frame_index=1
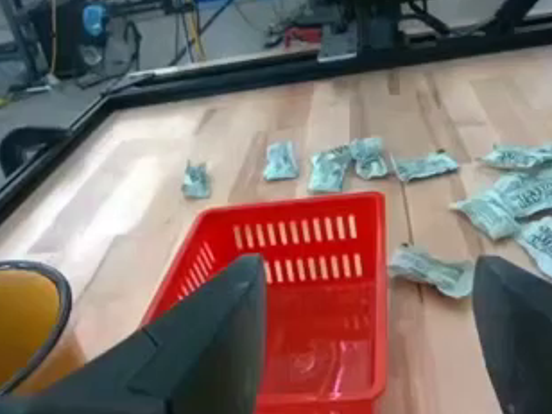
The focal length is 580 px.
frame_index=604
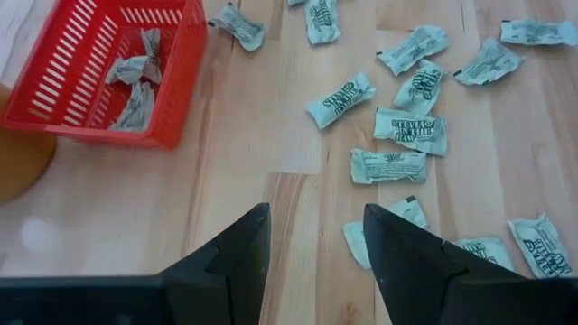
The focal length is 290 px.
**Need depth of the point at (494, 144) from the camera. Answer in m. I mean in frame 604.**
0.222

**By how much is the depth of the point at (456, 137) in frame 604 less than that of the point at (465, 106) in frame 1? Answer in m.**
0.176

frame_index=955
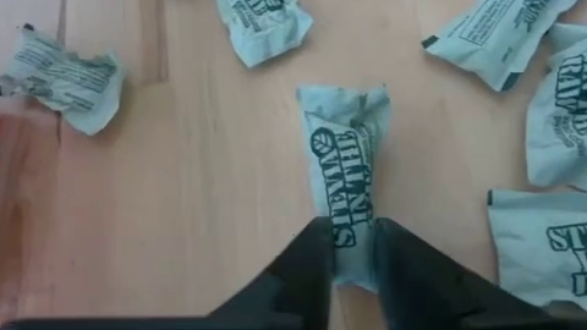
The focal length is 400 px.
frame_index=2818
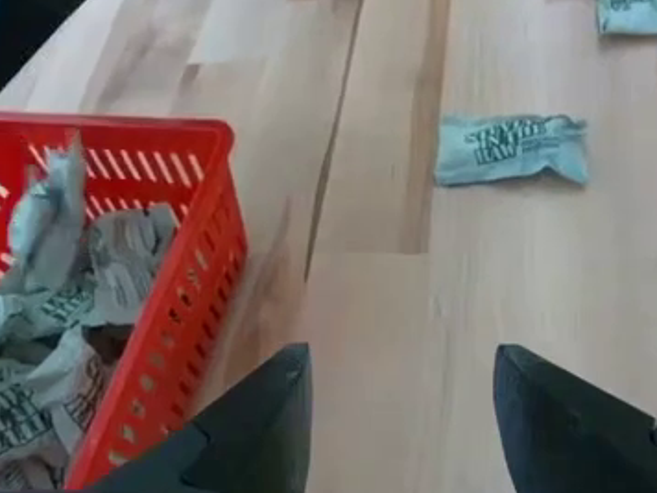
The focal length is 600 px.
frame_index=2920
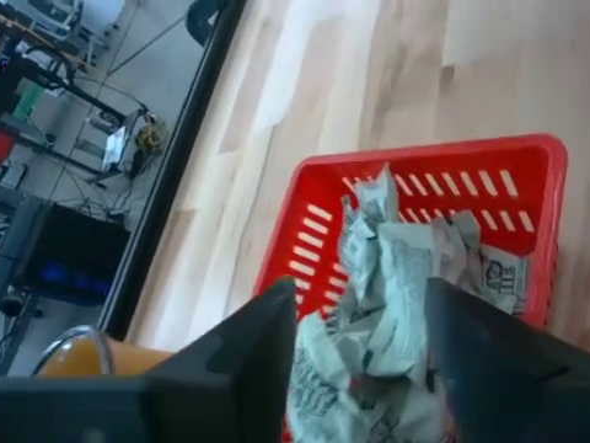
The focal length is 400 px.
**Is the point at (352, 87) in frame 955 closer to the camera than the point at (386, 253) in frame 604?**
No.

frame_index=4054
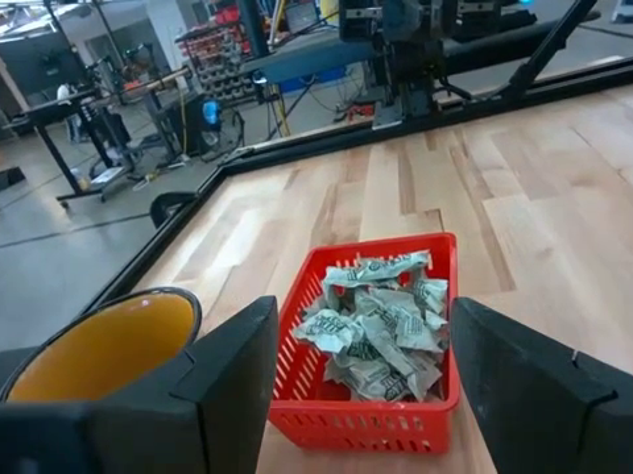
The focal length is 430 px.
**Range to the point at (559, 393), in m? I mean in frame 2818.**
0.081

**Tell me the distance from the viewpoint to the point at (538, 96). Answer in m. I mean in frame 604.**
0.231

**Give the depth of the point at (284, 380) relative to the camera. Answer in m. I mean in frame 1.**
0.248

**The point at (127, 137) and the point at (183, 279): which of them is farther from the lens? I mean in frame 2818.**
point at (127, 137)

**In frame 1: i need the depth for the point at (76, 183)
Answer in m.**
0.430

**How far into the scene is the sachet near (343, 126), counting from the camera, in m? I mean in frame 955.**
0.101

